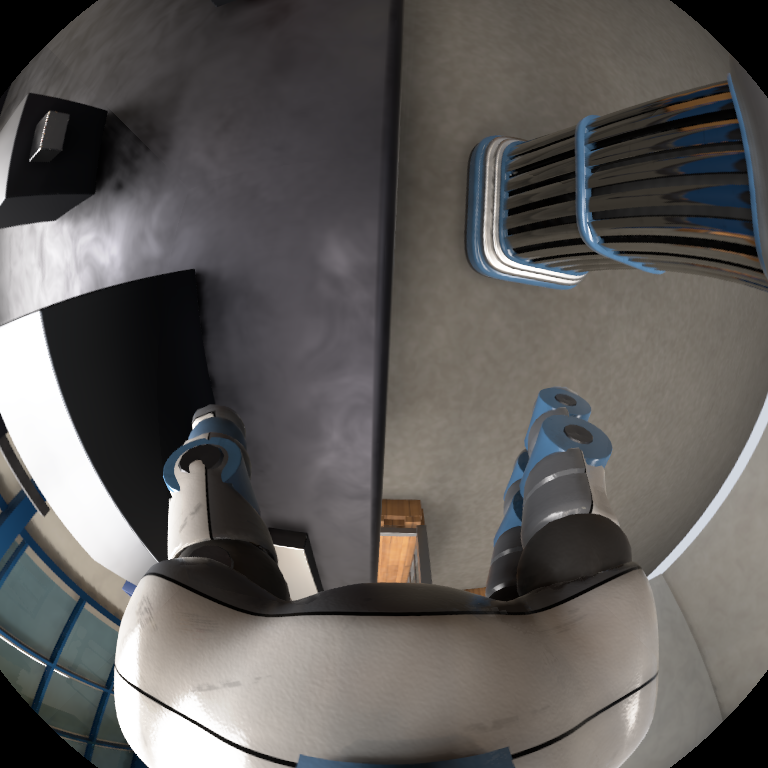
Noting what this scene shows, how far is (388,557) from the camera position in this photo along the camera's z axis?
1.498m

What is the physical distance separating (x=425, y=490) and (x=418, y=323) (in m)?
0.886

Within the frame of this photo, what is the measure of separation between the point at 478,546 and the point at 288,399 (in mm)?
1969

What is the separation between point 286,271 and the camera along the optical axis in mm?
215

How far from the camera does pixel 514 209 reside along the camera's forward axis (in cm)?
66.1

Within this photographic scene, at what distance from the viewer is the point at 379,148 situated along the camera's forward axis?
0.171m

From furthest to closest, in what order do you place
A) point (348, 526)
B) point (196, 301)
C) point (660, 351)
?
point (660, 351) > point (348, 526) > point (196, 301)

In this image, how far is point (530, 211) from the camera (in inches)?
21.95

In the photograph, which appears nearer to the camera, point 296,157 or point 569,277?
point 296,157

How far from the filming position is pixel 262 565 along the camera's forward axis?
50mm

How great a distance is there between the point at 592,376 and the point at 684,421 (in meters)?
1.241

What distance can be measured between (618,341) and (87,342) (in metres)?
1.652

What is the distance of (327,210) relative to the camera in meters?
0.194

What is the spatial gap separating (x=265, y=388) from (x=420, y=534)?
4.296ft

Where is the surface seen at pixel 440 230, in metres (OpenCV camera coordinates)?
(0.205, -0.556, 0.931)

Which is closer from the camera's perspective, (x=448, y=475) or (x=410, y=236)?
(x=410, y=236)

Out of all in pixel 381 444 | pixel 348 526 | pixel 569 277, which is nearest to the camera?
pixel 381 444

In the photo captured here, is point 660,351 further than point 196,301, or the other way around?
point 660,351

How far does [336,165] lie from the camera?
17.7 cm

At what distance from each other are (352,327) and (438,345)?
0.923 meters

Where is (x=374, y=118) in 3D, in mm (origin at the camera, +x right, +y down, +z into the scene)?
(-7, -209, 159)

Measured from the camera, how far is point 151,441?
0.550 feet

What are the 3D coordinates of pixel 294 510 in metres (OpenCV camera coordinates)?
(-0.115, 0.162, 0.334)
